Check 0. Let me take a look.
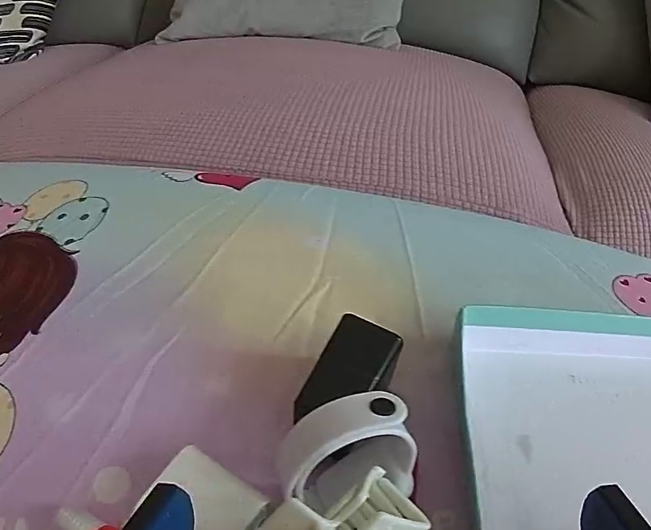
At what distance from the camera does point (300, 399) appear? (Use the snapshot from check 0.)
approximately 7.6 inches
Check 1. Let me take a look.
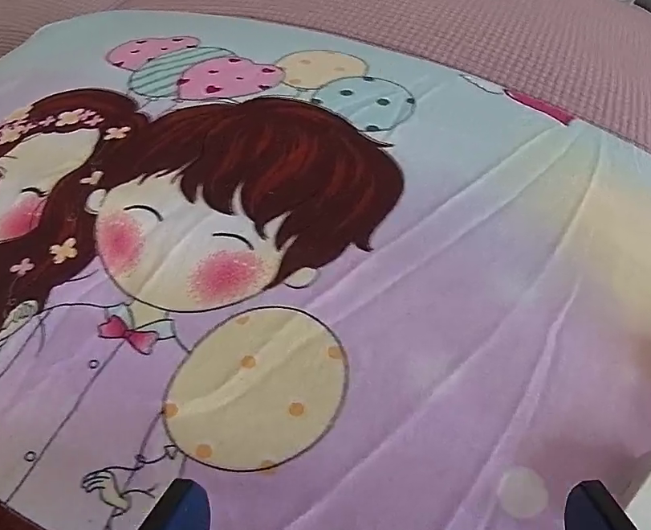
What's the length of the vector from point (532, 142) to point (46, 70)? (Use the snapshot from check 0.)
approximately 32.8 inches
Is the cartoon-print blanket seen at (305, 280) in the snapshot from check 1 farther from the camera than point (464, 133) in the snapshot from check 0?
nope
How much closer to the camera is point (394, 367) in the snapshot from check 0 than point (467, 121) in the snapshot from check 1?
1.8 inches
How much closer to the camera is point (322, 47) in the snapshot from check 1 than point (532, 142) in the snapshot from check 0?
8.7 inches
